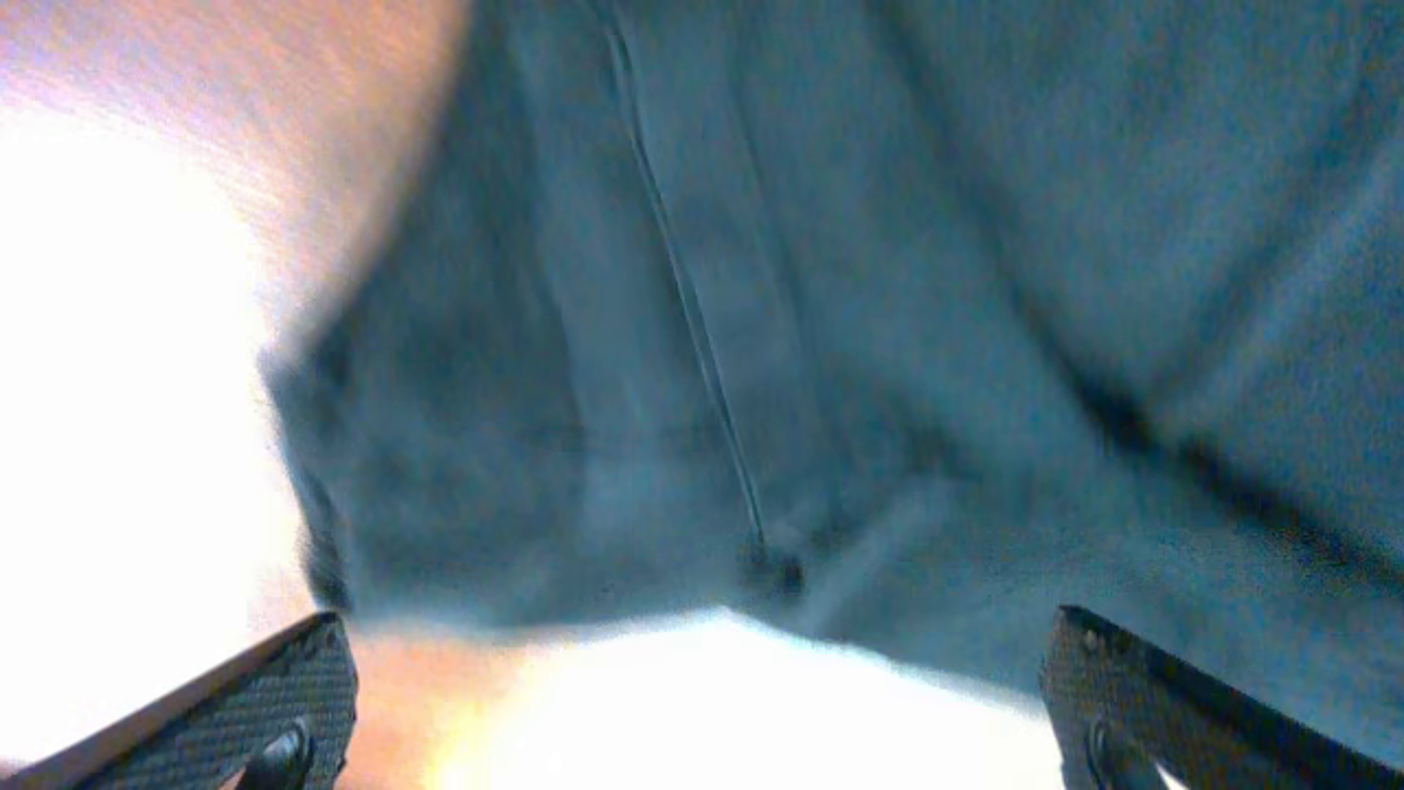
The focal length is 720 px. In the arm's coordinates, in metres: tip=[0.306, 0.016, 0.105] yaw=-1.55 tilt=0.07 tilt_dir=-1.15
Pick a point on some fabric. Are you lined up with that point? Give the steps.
Fabric: pixel (865, 336)
Where the gripper would land: (677, 345)
Error right in the image: about 0.054 m
Error up in the image: about 0.002 m
Image right, in the arm's axes = (cos(yaw), sin(yaw)) = (cos(-1.55), sin(-1.55)) = (0.021, -1.000)
Image up, in the arm's axes = (-sin(yaw), cos(yaw)) = (1.000, 0.021)
Move = error right * image right + error up * image up = 0.054 * (0.021, -1.000) + 0.002 * (1.000, 0.021) = (0.003, -0.054) m
Goal = tip + move = (0.306, 0.016) + (0.003, -0.054) = (0.309, -0.038) m
Distance to move = sqrt(0.003^2 + (-0.054)^2) = 0.054 m
Lined up (within 0.02 m)? 0.054 >= 0.02, so no
